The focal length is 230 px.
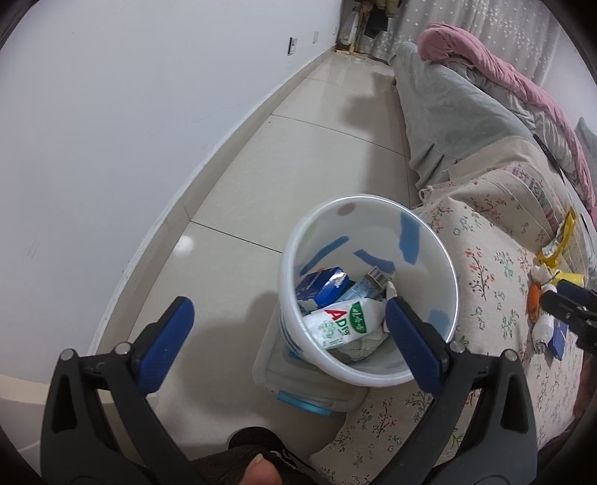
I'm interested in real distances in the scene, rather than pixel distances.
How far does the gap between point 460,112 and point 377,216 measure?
1.433ft

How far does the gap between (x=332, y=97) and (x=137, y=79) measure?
1027 millimetres

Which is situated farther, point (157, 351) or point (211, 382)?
point (211, 382)

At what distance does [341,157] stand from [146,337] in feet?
2.568

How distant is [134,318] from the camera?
0.393 metres

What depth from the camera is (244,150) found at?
0.712m

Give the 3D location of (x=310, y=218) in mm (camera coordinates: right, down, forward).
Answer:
(19, -15, 204)

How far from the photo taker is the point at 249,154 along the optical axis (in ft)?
2.316

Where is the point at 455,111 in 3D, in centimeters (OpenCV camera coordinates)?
(42.1, -31.4, 40.6)

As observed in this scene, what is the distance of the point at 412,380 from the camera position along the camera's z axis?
191 mm

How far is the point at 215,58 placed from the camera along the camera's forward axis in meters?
0.393

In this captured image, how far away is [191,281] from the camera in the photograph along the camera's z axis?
0.470 m

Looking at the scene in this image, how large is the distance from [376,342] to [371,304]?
61 mm

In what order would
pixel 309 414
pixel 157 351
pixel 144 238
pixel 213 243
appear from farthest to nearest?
pixel 213 243
pixel 144 238
pixel 309 414
pixel 157 351

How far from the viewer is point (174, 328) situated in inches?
3.21

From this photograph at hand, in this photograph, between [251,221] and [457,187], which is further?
[251,221]

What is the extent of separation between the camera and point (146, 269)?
0.415 metres

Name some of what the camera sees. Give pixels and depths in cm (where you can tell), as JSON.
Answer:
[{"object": "white wall", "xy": [131, 93], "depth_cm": 24.4}, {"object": "white pouch", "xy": [341, 323], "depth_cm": 23.9}, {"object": "pink quilt", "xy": [484, 61]}, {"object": "white plastic bucket", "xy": [440, 269], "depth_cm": 20.9}, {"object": "beige tiled floor", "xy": [299, 157], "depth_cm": 72.2}, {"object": "gray blanket", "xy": [448, 112], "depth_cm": 44.6}]
